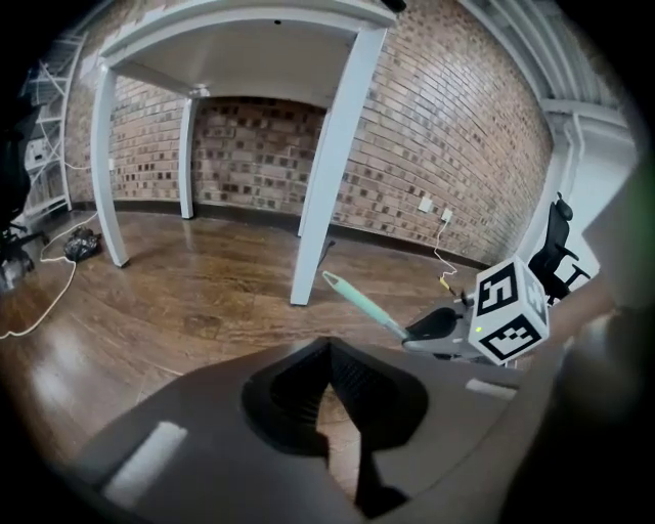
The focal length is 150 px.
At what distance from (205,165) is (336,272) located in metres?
0.945

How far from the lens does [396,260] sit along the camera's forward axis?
0.948 metres

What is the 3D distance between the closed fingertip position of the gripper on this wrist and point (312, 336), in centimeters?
31.5

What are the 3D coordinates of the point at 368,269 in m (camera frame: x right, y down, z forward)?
(0.209, 0.041, 0.759)

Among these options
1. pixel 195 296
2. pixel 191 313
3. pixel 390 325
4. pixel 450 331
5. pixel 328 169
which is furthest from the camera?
pixel 195 296

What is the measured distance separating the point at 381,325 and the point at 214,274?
59.2 centimetres

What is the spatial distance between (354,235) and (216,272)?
31.93 inches

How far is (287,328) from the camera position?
15.23 inches

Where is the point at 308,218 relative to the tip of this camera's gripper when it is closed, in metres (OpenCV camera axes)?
(-0.048, -0.145, 0.210)

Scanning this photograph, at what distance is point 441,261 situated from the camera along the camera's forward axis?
3.992ft

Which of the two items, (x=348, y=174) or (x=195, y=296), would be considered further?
(x=348, y=174)

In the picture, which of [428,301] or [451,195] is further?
[451,195]

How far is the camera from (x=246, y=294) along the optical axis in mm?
442

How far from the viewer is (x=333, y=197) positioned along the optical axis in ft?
0.994

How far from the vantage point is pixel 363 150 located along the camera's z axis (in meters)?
0.741

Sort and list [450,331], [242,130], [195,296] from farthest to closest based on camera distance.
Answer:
[242,130]
[195,296]
[450,331]

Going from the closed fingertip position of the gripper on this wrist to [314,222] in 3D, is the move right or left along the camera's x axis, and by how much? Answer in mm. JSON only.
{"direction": "left", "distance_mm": 35}

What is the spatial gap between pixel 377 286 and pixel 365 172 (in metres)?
0.645

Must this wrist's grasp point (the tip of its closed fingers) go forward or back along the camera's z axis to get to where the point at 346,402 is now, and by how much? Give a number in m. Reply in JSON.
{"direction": "back", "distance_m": 0.030}

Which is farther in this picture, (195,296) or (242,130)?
(242,130)

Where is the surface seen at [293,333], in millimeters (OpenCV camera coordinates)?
(-90, 189, 380)

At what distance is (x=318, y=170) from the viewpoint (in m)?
0.273

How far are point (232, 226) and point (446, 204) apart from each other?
4.860ft

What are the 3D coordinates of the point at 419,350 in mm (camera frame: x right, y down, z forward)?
(130, 127, 182)

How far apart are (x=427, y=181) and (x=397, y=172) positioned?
245 millimetres

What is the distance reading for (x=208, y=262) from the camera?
0.507 metres

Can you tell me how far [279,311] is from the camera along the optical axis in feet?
1.398
